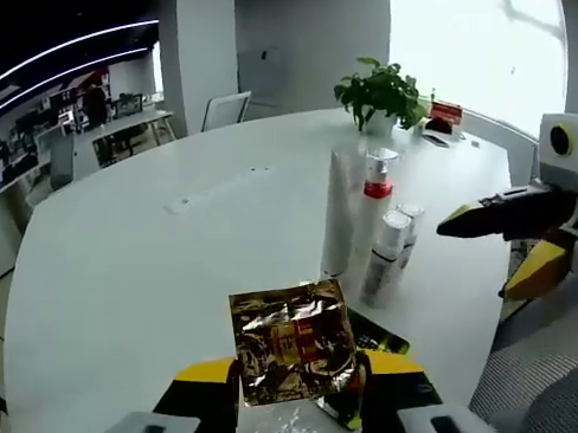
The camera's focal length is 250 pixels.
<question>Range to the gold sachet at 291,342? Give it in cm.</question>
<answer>11.2</answer>
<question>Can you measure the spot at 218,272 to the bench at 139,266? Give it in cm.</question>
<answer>14.3</answer>
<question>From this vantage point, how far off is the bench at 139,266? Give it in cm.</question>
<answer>34.7</answer>
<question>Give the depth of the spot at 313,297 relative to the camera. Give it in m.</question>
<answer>0.127</answer>
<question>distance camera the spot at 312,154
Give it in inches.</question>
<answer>29.6</answer>
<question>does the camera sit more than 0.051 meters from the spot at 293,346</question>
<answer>Yes.</answer>
